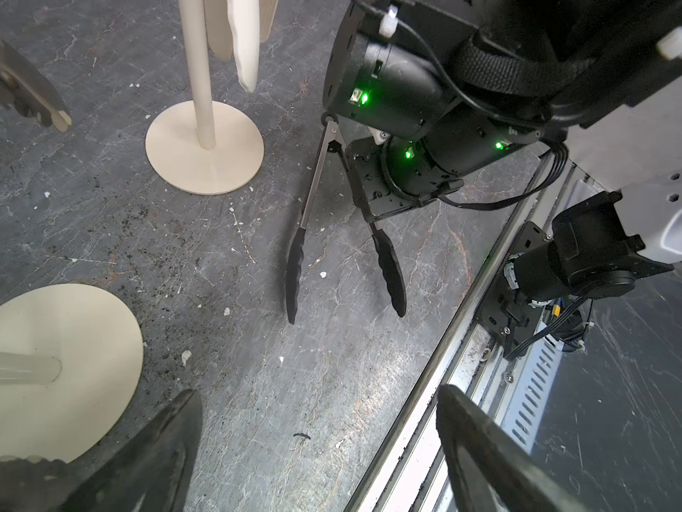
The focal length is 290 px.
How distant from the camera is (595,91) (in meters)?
0.13

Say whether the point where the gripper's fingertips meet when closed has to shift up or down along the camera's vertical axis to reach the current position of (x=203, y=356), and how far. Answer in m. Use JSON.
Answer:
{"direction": "down", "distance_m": 0.042}

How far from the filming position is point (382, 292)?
35.0 centimetres

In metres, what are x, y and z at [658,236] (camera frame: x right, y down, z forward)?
(0.254, -0.015, 0.251)

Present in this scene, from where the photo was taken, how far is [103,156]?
302mm

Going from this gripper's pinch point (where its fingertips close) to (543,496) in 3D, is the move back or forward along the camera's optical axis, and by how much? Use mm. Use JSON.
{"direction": "back", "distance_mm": 36}

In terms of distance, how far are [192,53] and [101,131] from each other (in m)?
0.17

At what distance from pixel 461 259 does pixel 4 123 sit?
0.57 metres

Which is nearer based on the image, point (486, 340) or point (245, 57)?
point (245, 57)

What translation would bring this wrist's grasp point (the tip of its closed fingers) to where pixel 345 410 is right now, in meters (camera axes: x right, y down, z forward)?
(0.011, 0.096, 0.193)

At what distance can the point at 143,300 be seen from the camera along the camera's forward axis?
0.871ft

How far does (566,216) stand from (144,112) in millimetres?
502

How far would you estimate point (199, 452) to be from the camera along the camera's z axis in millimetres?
240

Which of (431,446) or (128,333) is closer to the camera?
(128,333)

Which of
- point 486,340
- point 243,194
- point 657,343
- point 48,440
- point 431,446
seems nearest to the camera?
point 48,440

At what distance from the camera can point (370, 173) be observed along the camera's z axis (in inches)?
9.58

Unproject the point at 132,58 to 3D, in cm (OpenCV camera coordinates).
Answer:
(-28.6, -25.3, 36.1)

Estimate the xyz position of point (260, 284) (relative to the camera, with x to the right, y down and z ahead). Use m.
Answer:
(-0.089, 0.028, 0.307)

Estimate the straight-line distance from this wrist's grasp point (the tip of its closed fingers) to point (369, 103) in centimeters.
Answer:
13.4

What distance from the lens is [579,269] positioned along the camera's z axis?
0.982 feet

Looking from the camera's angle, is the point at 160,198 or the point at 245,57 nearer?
the point at 245,57

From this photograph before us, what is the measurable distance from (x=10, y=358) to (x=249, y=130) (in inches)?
12.56

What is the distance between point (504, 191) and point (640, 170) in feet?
0.86

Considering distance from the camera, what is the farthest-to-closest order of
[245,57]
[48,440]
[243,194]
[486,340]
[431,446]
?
[486,340] → [243,194] → [431,446] → [48,440] → [245,57]

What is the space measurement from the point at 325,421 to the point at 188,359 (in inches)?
5.54

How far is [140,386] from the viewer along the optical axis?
24.2cm

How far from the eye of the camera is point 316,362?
29.7cm
